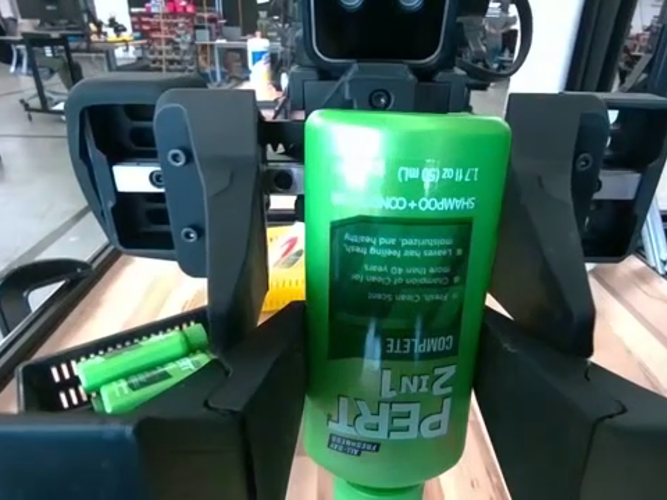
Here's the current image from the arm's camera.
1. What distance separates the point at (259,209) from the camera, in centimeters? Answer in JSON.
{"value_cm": 10.6}
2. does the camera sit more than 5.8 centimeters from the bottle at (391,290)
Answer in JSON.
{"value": true}
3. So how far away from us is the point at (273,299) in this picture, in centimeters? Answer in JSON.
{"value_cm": 49.1}
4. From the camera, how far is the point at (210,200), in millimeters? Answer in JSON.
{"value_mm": 103}
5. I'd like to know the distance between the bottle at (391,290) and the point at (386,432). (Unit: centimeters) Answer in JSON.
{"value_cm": 3.0}
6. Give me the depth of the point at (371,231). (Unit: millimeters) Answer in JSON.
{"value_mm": 79}
